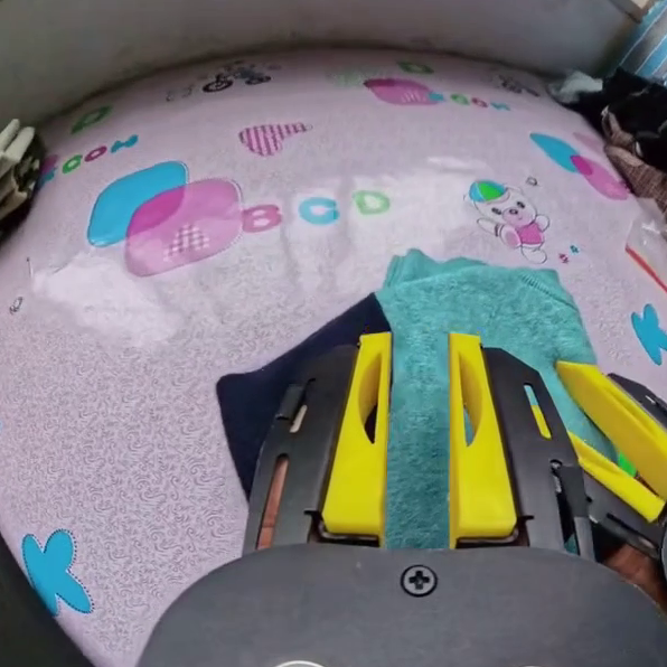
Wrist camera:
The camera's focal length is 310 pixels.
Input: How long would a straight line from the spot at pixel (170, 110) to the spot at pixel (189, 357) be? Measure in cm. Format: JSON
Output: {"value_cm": 52.2}
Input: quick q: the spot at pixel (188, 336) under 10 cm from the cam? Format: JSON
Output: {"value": false}
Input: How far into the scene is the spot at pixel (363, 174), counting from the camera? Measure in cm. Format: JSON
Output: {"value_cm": 38.9}
